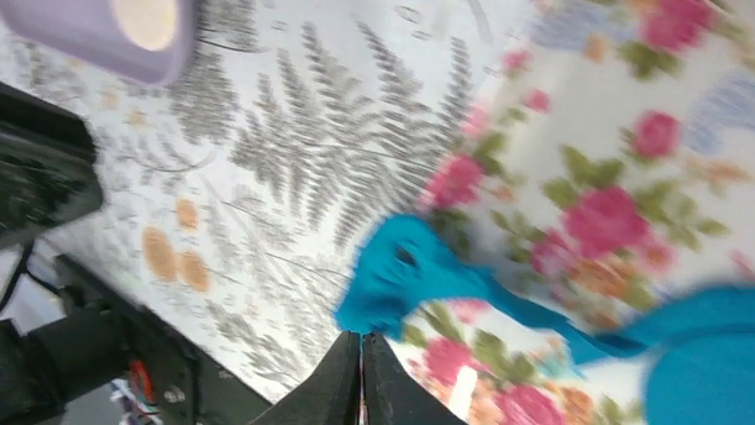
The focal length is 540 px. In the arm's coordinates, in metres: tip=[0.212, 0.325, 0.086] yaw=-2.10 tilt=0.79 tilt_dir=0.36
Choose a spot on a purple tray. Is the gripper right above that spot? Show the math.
Purple tray: pixel (58, 15)
Where the gripper would land: (483, 264)
Error right in the picture ≈ -0.304 m
Error up in the picture ≈ 0.098 m
Picture right, in the arm's axes = (cos(yaw), sin(yaw)) = (cos(-2.10), sin(-2.10)) = (-0.505, -0.863)
Picture up, in the arm's axes = (-sin(yaw), cos(yaw)) = (0.863, -0.505)
Move = error right · picture right + error up · picture up = -0.304 · (-0.505, -0.863) + 0.098 · (0.863, -0.505) = (0.238, 0.213) m
Goal = tip + move = (0.212, 0.325) + (0.238, 0.213) = (0.450, 0.538) m
Distance to move = √(0.238² + 0.213²) = 0.319 m
Lined up (within 0.02 m)? 0.319 ≥ 0.02, so no
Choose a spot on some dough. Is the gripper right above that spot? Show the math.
Dough: pixel (137, 5)
Where the gripper would land: (483, 264)
Error right in the picture ≈ -0.207 m
Error up in the picture ≈ 0.098 m
Picture right, in the arm's axes = (cos(yaw), sin(yaw)) = (cos(-2.10), sin(-2.10)) = (-0.505, -0.863)
Picture up, in the arm's axes = (-sin(yaw), cos(yaw)) = (0.863, -0.505)
Move = error right · picture right + error up · picture up = -0.207 · (-0.505, -0.863) + 0.098 · (0.863, -0.505) = (0.189, 0.129) m
Goal = tip + move = (0.212, 0.325) + (0.189, 0.129) = (0.401, 0.454) m
Distance to move = √(0.189² + 0.129²) = 0.229 m
Lined up (within 0.02 m)? 0.229 ≥ 0.02, so no
